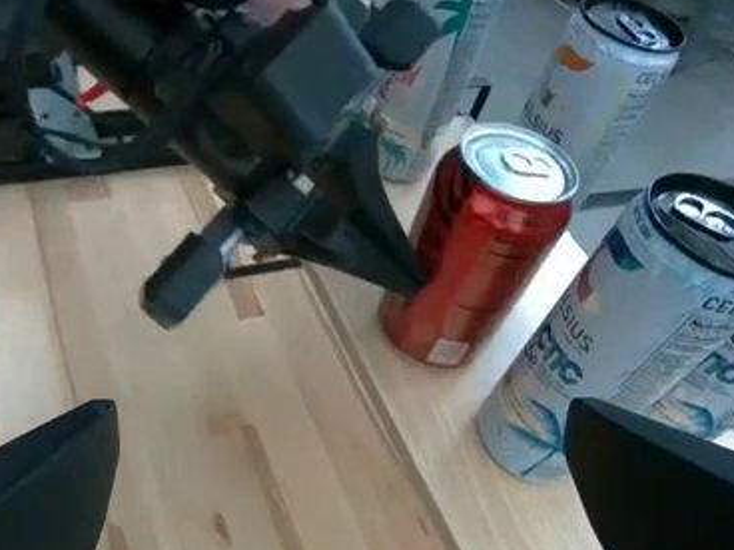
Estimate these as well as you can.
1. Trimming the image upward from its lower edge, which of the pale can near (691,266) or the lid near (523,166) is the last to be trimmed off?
The lid
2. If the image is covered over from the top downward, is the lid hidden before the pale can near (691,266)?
Yes
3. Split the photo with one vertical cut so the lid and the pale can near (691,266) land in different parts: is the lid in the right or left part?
Left
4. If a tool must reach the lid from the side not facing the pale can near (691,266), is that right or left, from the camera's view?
Left
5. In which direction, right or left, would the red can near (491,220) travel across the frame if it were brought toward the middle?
Left
